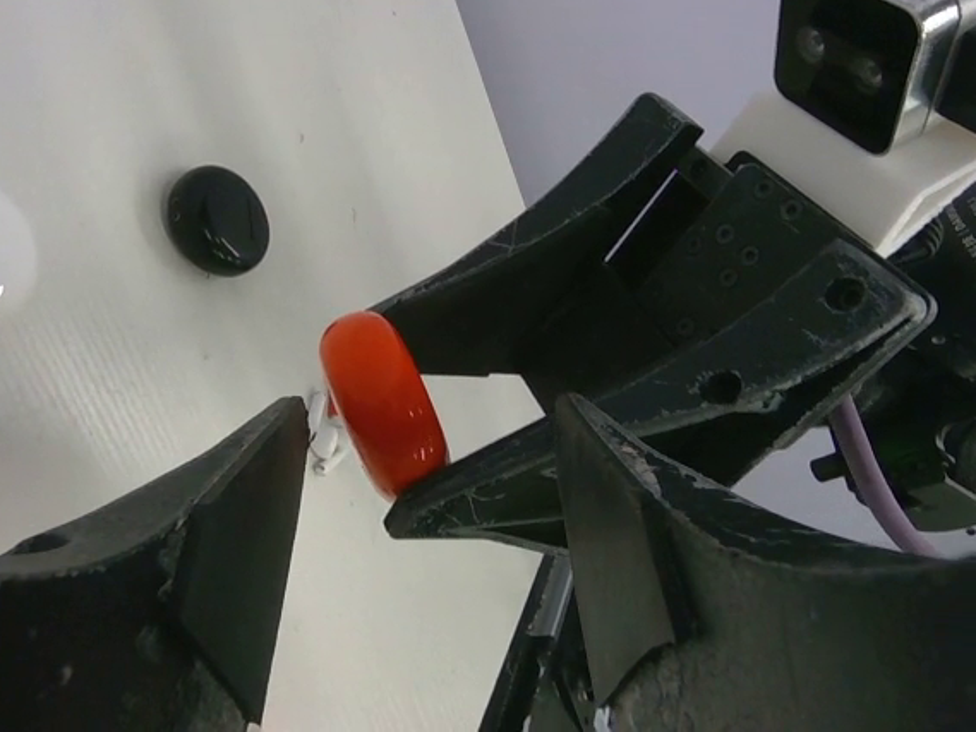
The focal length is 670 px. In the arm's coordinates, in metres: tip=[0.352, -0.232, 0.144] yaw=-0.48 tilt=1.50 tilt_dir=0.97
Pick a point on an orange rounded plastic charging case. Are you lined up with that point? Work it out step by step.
Orange rounded plastic charging case: at (376, 384)
Where the gripper would land if it went straight down: (419, 407)
Gap right in the picture ≈ -0.009 m
Gap up in the picture ≈ 0.003 m
Picture right, in the arm's axes = (cos(yaw), sin(yaw)) = (cos(-0.48), sin(-0.48)) = (0.887, -0.462)
Picture up, in the arm's axes = (-sin(yaw), cos(yaw)) = (0.462, 0.887)
Move = gap right × picture right + gap up × picture up = -0.009 × (0.887, -0.462) + 0.003 × (0.462, 0.887) = (-0.007, 0.007) m
Goal = tip + move = (0.352, -0.232) + (-0.007, 0.007) = (0.345, -0.225) m
Distance to move = √((-0.007)² + 0.007²) = 0.010 m
Lined up (within 0.02 m)? 0.010 < 0.02, so yes
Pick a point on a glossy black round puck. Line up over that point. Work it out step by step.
Glossy black round puck: at (218, 230)
Where the gripper would land if it went straight down: (419, 407)
Gap right in the picture ≈ 0.022 m (measured parallel to the ground, though from here the point appears left of the landing spot)
Gap up in the picture ≈ 0.116 m
Picture right, in the arm's axes = (cos(yaw), sin(yaw)) = (cos(-0.48), sin(-0.48)) = (0.887, -0.462)
Picture up, in the arm's axes = (-sin(yaw), cos(yaw)) = (0.462, 0.887)
Move = gap right × picture right + gap up × picture up = 0.022 × (0.887, -0.462) + 0.116 × (0.462, 0.887) = (0.073, 0.093) m
Goal = tip + move = (0.352, -0.232) + (0.073, 0.093) = (0.425, -0.139) m
Distance to move = √(0.073² + 0.093²) = 0.118 m
Lined up to begin with (within 0.02 m)? 0.118 ≥ 0.02, so no
